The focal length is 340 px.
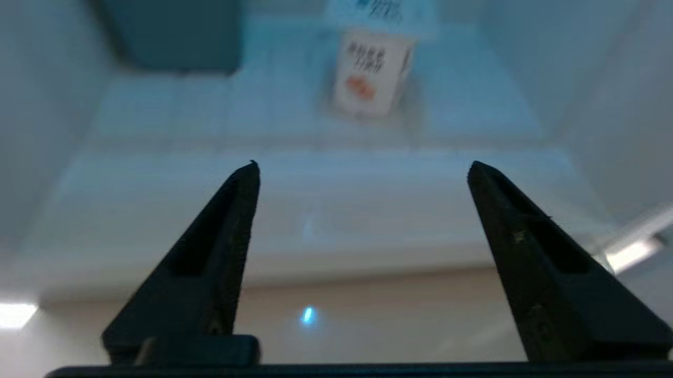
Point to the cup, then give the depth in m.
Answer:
[372,79], 0.210 m

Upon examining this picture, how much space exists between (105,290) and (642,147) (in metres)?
0.292

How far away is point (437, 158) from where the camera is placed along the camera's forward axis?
0.221 m

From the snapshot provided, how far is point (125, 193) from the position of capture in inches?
7.34

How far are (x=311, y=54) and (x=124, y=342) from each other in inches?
9.90

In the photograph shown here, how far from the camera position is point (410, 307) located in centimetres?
21.4

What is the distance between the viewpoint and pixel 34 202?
175 millimetres

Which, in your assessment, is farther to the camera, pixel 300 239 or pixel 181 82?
pixel 181 82

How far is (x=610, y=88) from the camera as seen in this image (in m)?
0.187

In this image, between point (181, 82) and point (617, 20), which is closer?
point (617, 20)

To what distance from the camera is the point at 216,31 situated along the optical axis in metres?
0.225

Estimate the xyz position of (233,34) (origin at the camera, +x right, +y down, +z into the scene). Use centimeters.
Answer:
(-7.1, -10.5, 23.1)

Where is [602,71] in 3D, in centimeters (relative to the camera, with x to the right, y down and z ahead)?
(14.9, -6.7, 19.1)

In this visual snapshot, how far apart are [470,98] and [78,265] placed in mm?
269

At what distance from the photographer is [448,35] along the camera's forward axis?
311 mm

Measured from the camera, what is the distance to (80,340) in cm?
18.6

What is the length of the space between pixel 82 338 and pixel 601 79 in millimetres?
324
